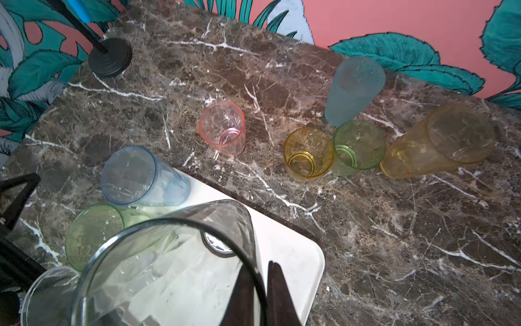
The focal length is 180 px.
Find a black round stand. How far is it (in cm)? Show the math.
Location: (109, 63)
Endpoints: (93, 72), (126, 43)
Apparent size = sqrt((126 - 93)^2 + (72 - 43)^2) = 44 px
Actual size: about 11.3 cm
Distance = focal length * actual size / apparent size = 180 * 11.3 / 44 = 46.2 cm
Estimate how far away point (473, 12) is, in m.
0.312
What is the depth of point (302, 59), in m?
0.461
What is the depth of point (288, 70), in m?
0.457
